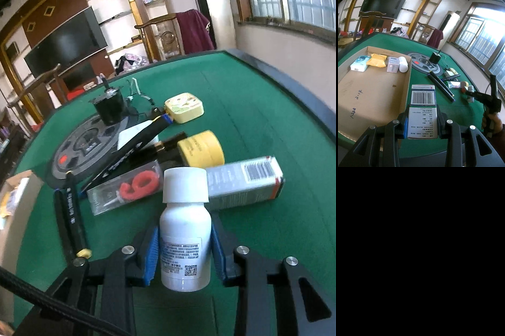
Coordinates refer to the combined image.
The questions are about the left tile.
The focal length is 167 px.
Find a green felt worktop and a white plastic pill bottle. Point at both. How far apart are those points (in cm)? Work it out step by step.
Green felt worktop: at (287, 229), depth: about 11.6 cm
White plastic pill bottle: at (185, 229), depth: about 9.0 cm
Offset across the image: about 8.8 cm
Depth offset = 11.6 - 9.0 = 2.6 cm
Straight-line distance = sqrt(offset across the image^2 + depth offset^2) = sqrt(8.8^2 + 2.6^2) = 9.2 cm
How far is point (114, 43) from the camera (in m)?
1.422
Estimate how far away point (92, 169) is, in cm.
21.9
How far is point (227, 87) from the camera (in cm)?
28.0
